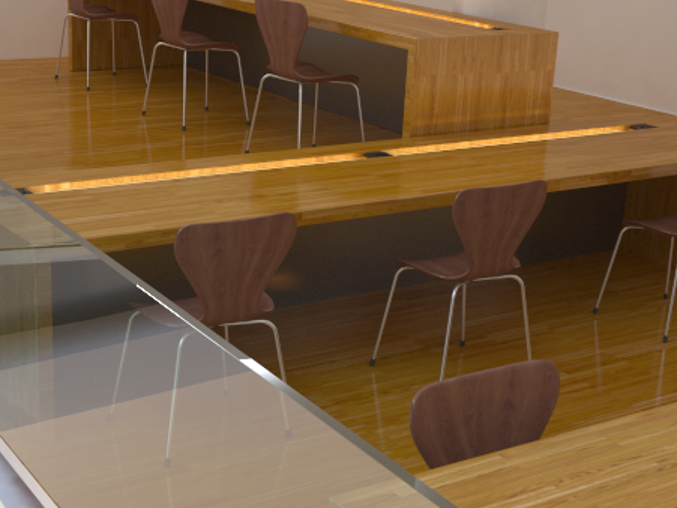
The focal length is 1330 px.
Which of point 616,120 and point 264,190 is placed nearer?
point 264,190

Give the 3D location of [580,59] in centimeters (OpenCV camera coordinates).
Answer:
(143, -114, 798)

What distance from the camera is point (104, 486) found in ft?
10.2

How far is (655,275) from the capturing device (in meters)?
5.76

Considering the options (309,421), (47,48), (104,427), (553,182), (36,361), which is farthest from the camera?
(47,48)

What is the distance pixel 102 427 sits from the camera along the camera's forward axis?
3.09 meters

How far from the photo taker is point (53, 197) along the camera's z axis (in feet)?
13.5

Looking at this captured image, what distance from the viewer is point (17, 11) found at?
26.4 ft

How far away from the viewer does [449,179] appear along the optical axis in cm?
463

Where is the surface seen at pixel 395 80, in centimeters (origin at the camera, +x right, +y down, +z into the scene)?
(27, -83, 652)

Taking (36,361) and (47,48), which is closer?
(36,361)

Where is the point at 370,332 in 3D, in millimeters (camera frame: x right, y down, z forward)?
(115, 290, 4873)

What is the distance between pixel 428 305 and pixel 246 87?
2757 millimetres

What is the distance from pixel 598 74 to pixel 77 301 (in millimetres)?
5321

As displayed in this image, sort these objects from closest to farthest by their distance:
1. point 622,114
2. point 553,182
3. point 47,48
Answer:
point 553,182, point 622,114, point 47,48

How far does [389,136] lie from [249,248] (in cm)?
288

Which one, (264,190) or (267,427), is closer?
(267,427)

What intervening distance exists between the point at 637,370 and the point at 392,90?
238cm

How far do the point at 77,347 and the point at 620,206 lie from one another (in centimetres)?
349

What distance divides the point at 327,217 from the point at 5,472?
1253 mm

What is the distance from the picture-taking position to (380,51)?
659 centimetres

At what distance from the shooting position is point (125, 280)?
2.86 m

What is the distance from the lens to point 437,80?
5321mm
